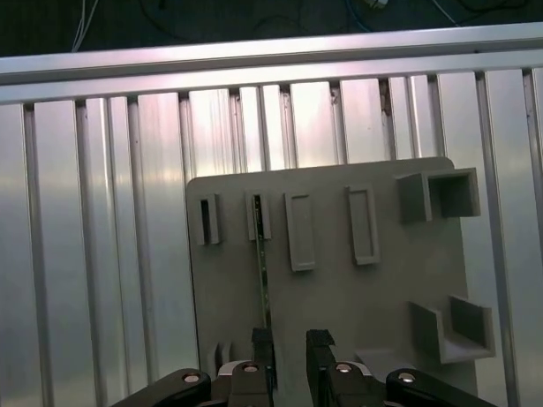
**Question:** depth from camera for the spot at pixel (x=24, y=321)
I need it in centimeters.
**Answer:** 25.8

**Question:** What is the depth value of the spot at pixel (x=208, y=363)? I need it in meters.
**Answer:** 0.243

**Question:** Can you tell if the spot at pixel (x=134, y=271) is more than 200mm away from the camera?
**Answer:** yes

